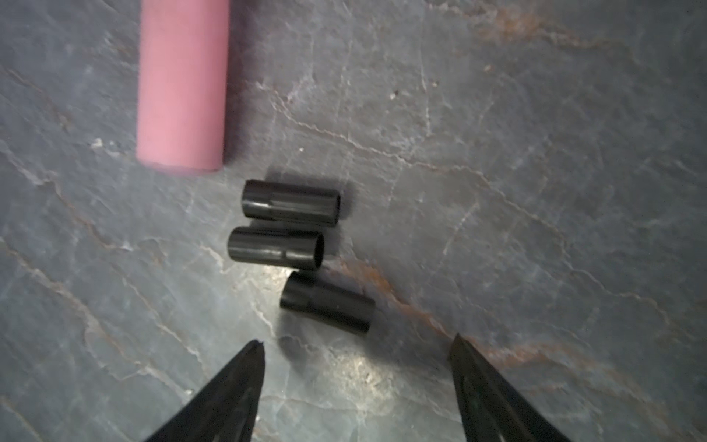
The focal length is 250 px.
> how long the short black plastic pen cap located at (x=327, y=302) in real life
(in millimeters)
It measures roughly 34 millimeters.
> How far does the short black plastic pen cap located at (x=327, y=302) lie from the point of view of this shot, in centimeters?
About 9.0 centimeters from the camera.
